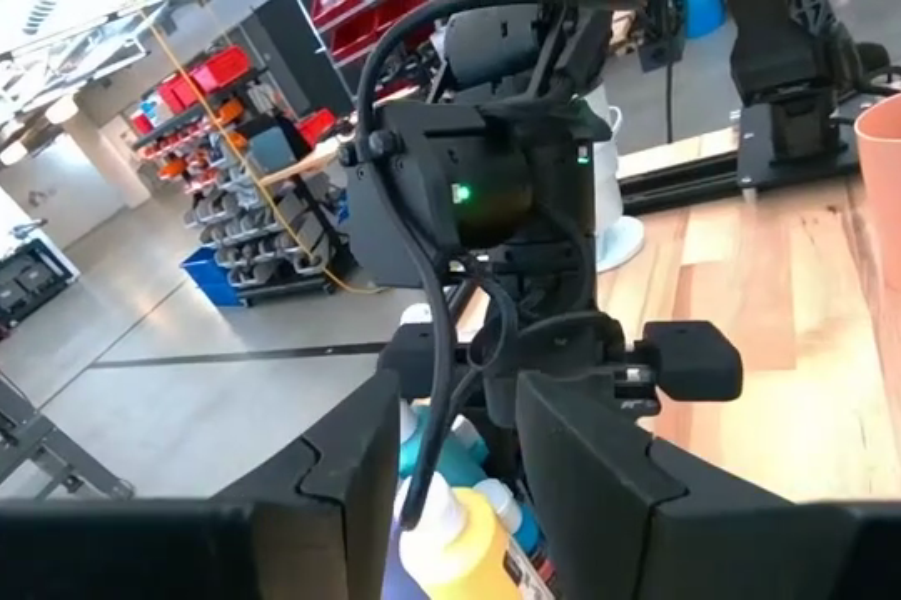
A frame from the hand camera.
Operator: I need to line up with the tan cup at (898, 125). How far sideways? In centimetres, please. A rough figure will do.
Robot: 32 centimetres right
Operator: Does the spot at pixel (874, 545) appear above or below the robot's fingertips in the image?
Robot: below
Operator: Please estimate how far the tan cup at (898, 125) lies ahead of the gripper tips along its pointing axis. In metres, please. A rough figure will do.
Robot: 0.29 metres
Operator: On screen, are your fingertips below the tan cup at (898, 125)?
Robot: yes
